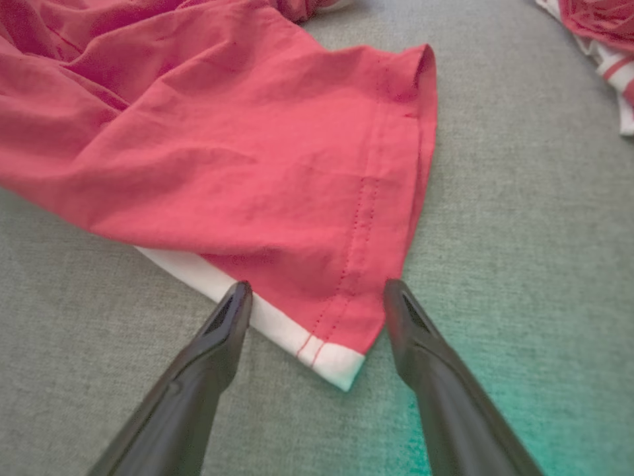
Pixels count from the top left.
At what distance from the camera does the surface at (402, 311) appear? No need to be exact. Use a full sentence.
The surface at (402, 311) is at a depth of 9 centimeters.

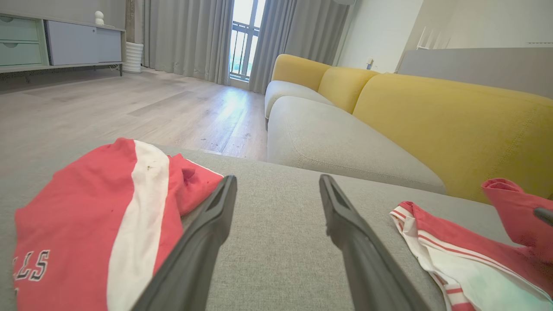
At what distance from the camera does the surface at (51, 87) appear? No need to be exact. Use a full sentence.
The surface at (51, 87) is at a depth of 154 centimeters.

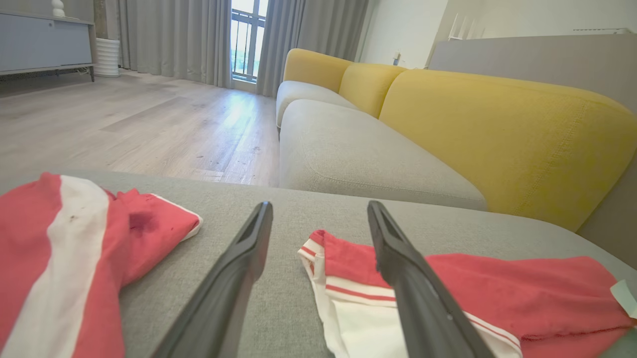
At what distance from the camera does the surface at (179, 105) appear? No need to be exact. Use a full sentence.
The surface at (179, 105) is at a depth of 203 centimeters.

